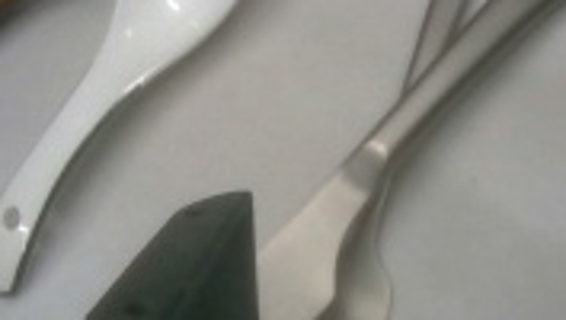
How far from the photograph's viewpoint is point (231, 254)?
8.9 cm

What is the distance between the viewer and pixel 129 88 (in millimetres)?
205

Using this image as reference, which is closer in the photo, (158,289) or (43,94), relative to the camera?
(158,289)

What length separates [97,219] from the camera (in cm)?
20.3

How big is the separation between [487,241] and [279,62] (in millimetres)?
82

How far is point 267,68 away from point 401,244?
0.068 m

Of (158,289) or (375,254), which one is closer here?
(158,289)

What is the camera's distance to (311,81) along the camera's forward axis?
203 millimetres

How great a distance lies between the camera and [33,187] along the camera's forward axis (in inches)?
7.75

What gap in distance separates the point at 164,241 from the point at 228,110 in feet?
0.395

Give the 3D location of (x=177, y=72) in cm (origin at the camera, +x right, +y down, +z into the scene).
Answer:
(-3.1, -2.6, 21.7)

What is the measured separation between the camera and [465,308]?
0.164 metres

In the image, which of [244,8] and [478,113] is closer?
[478,113]

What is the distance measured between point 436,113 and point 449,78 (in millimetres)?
10

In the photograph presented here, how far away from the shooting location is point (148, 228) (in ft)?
0.647

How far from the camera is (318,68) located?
0.671 feet

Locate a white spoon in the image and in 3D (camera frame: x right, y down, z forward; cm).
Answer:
(142, 33), at (-4.0, -3.7, 21.3)

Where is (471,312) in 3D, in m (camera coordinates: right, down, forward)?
(0.046, 0.037, 0.163)
